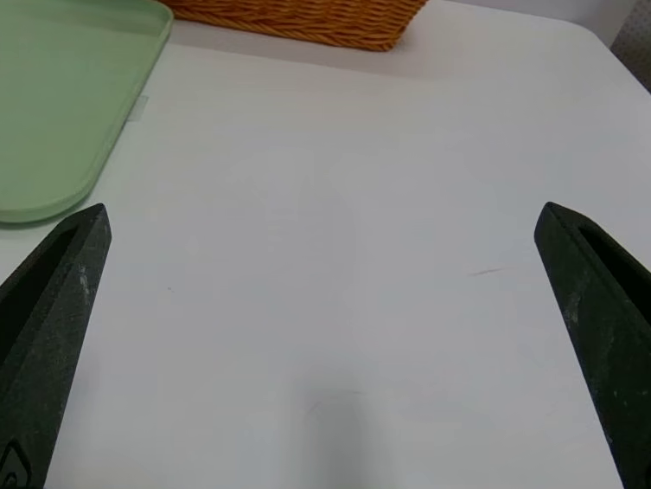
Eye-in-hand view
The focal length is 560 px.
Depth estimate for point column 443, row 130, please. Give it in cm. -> Estimated at 38.3 centimeters.
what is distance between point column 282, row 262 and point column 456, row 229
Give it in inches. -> It's about 4.0 inches.
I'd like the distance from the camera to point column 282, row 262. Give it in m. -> The camera is 0.261 meters from point column 282, row 262.
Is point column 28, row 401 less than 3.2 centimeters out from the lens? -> No.
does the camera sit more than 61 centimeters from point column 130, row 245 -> No.
